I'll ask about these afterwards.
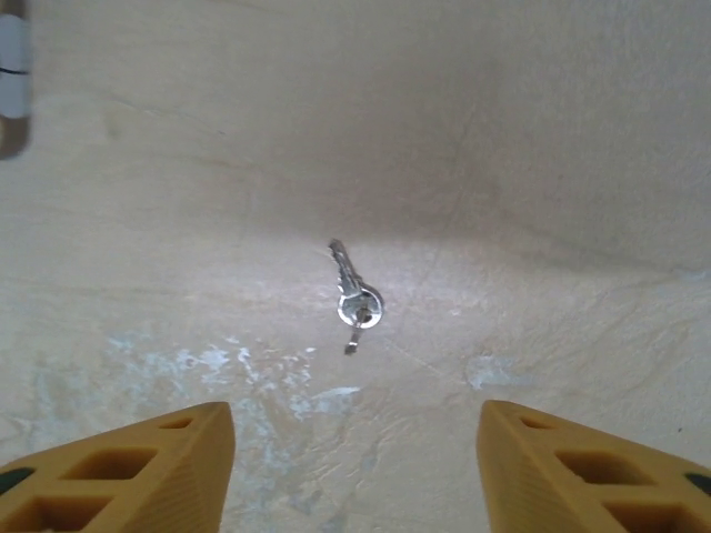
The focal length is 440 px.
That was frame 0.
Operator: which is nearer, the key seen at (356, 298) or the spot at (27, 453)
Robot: the key seen at (356, 298)
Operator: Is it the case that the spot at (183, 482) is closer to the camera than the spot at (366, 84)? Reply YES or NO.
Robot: YES
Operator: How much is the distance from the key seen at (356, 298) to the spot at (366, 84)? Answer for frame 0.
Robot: 6.4cm
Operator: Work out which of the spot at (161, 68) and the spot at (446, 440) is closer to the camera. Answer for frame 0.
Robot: the spot at (161, 68)
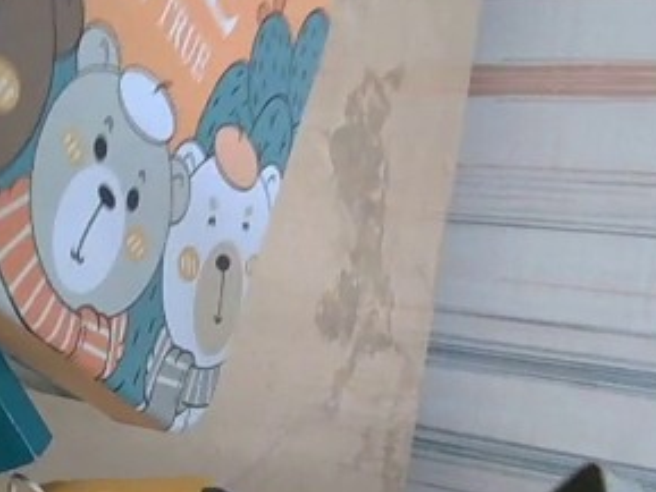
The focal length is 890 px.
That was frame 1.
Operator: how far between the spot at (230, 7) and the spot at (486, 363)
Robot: 56.1cm
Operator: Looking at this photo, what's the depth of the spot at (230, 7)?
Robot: 19.1cm
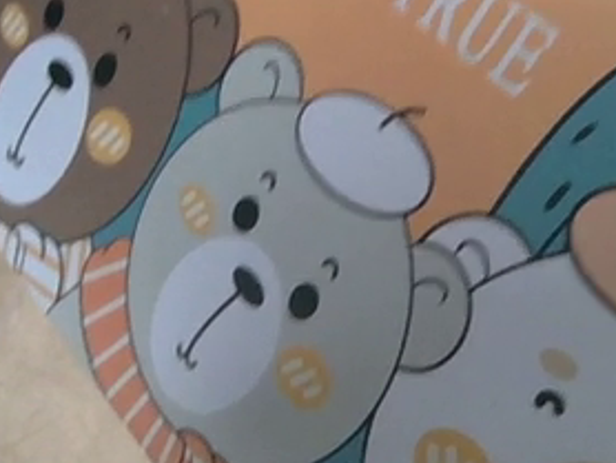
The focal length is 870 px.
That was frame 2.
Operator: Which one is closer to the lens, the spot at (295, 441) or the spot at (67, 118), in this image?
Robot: the spot at (295, 441)
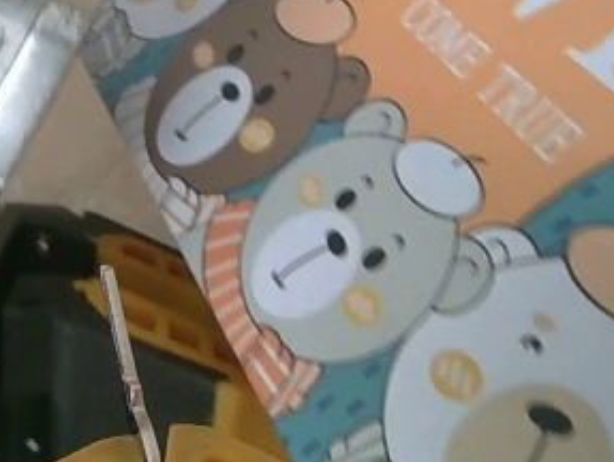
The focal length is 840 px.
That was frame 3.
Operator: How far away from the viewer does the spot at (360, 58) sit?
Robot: 17.2cm
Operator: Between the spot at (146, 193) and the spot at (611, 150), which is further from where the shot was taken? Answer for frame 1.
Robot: the spot at (611, 150)
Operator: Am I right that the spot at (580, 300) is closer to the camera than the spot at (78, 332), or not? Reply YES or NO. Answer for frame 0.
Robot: YES
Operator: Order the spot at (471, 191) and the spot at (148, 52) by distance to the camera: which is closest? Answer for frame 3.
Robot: the spot at (471, 191)
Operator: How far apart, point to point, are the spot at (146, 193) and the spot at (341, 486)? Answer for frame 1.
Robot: 37.6cm
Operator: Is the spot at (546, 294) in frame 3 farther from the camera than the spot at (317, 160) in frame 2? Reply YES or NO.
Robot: YES
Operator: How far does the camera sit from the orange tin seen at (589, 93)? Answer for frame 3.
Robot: 14.4cm
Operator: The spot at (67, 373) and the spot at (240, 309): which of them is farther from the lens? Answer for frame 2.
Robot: the spot at (67, 373)
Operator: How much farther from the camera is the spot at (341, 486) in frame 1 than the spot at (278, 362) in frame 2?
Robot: 41.4cm
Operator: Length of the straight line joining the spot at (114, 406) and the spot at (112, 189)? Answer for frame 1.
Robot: 4.5cm
